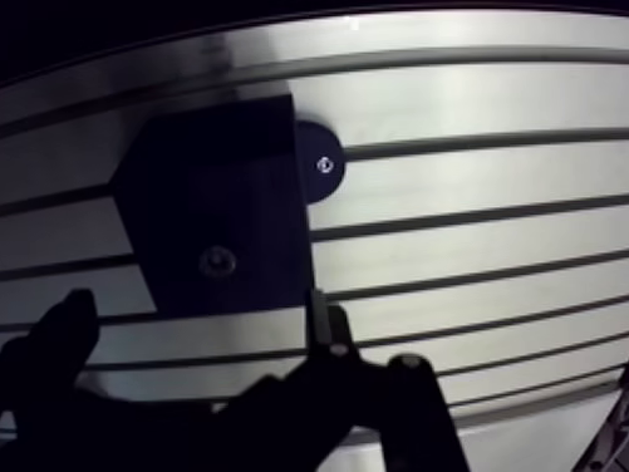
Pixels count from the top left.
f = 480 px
How far off is the screw @ (322, 163) from whoever took this picture? No need to be exact. around 24 centimetres
Please compare the spot at (16, 332) and the spot at (78, 97) and say which is nearer to the camera. the spot at (78, 97)
Quick check: how far is the screw @ (322, 163) from the spot at (214, 85)? No need to be exact. around 7 centimetres
Distance of the spot at (48, 65) relative to the spot at (531, 128)? No need to be exact. around 26 centimetres
I'm trying to figure out if the spot at (600, 251) or the spot at (214, 85) is closer to the camera. Which? the spot at (214, 85)
